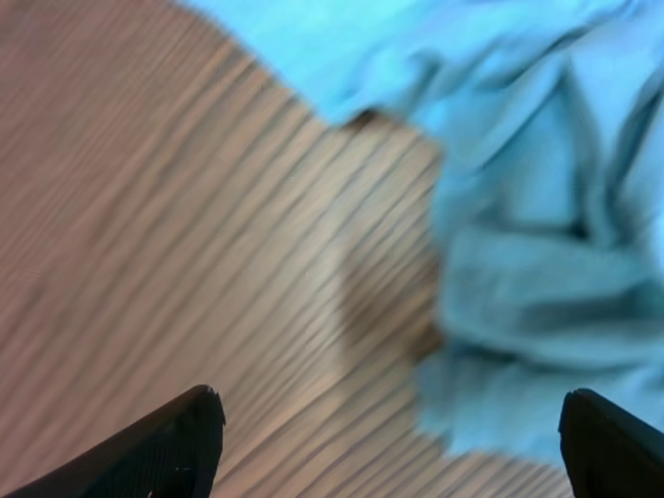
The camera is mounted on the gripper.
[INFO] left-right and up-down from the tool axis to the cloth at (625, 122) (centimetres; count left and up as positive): (-8, 5)
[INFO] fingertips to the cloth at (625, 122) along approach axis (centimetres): 9
